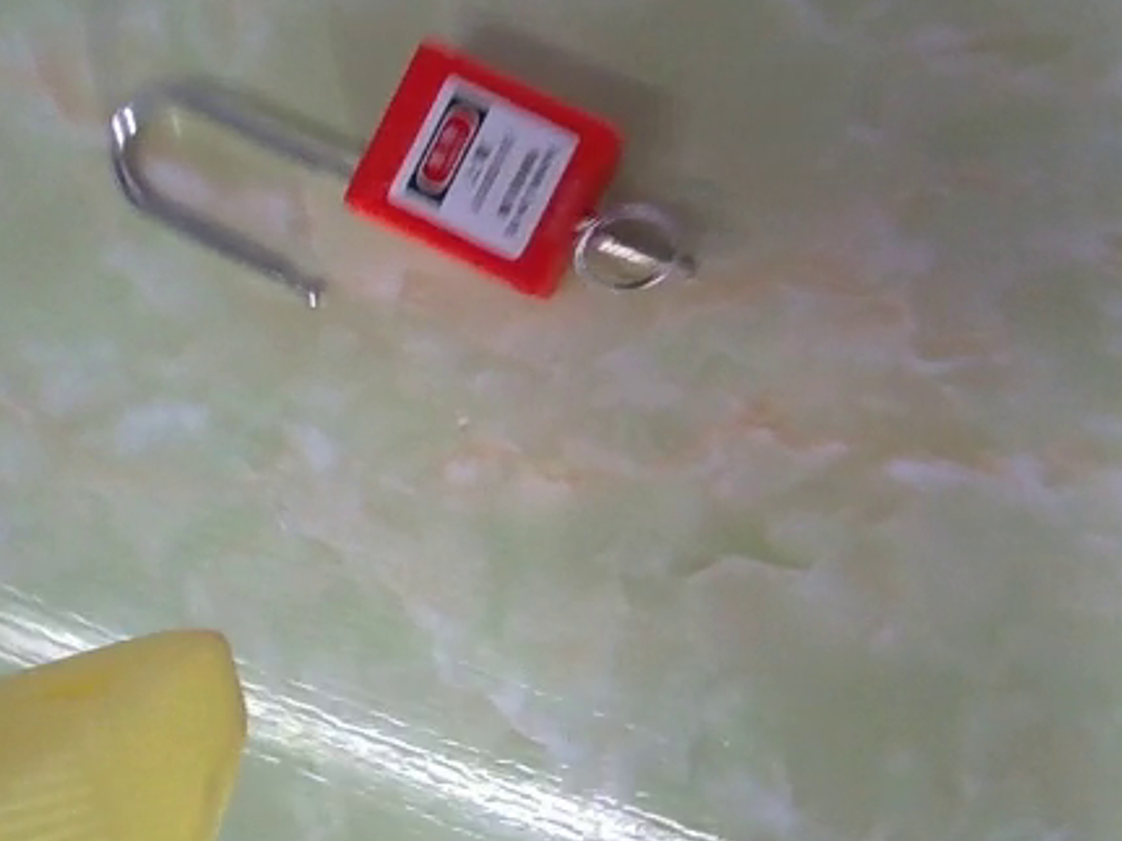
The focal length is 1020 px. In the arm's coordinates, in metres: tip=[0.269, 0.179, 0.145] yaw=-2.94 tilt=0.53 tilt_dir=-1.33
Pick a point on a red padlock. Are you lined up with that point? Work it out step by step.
Red padlock: pixel (485, 167)
Spot straight below the gripper: (715, 497)
Offset right in the image ≈ -0.045 m
Offset up in the image ≈ 0.069 m
Image right, in the arm's axes = (cos(yaw), sin(yaw)) = (cos(-2.94), sin(-2.94)) = (-0.980, -0.200)
Image up, in the arm's axes = (-sin(yaw), cos(yaw)) = (0.200, -0.980)
Move = offset right · image right + offset up · image up = -0.045 · (-0.980, -0.200) + 0.069 · (0.200, -0.980) = (0.058, -0.059) m
Goal = tip + move = (0.269, 0.179) + (0.058, -0.059) = (0.327, 0.120) m
Distance to move = √(0.058² + (-0.059)²) = 0.083 m
Lined up (within 0.02 m)? 0.083 ≥ 0.02, so no
